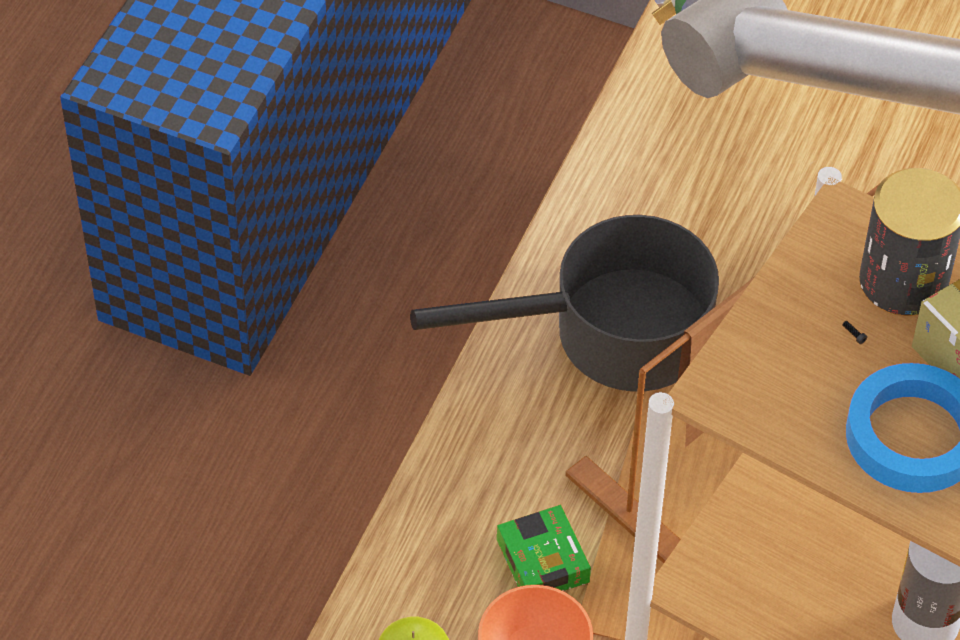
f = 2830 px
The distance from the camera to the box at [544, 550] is two hundred eighty-eight centimetres.
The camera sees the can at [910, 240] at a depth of two hundred twenty-five centimetres.
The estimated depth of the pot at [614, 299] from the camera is three hundred ten centimetres.
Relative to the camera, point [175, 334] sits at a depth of three hundred eighty-six centimetres.
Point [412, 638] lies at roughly two hundred seventy-eight centimetres from the camera.
